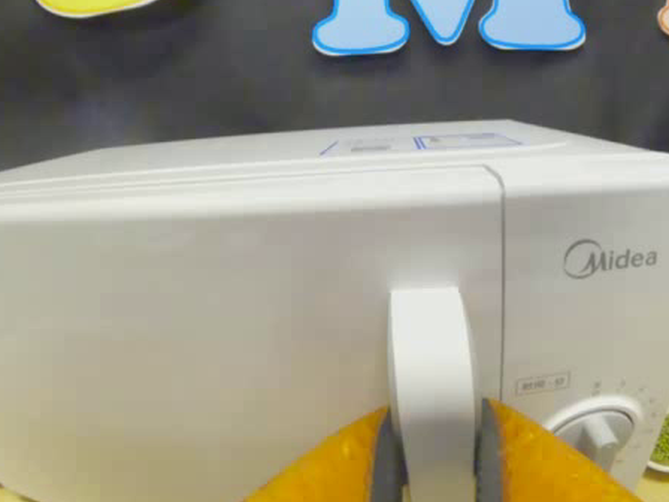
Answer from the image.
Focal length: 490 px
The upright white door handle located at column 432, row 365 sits 11.8 cm from the camera.
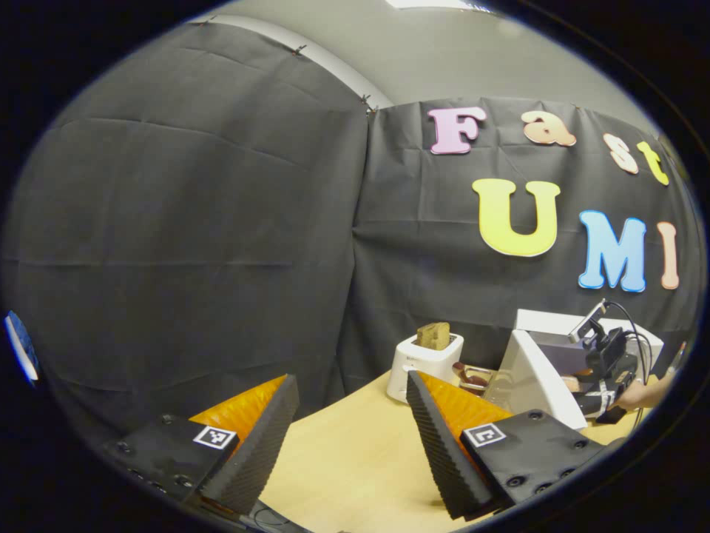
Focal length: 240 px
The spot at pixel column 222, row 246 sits 56.0 cm from the camera.
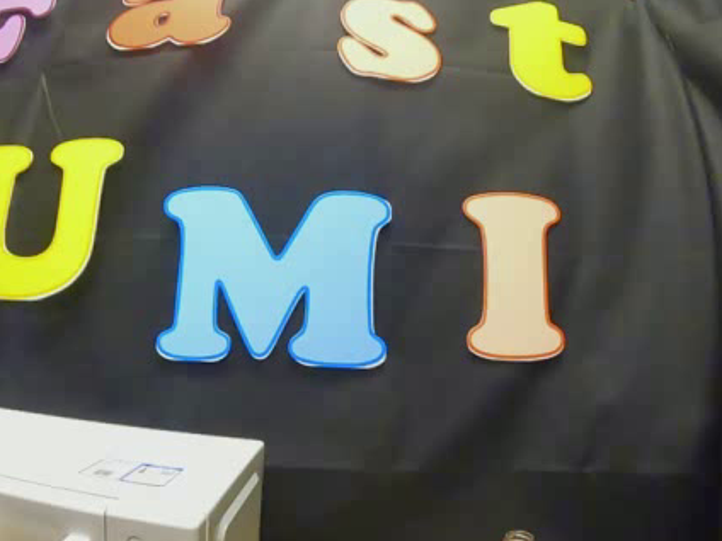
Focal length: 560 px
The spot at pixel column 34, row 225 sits 79.8 cm from the camera.
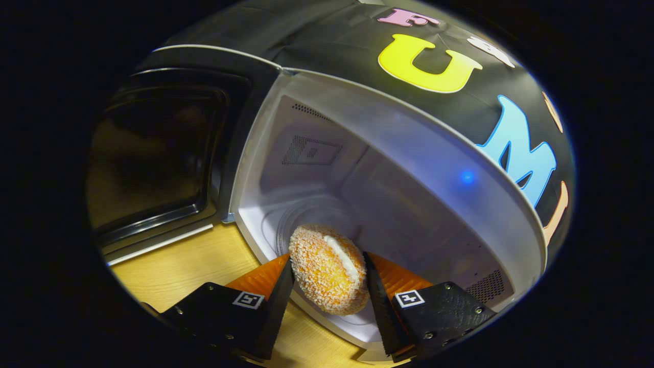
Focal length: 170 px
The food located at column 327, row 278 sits 10.0 cm from the camera.
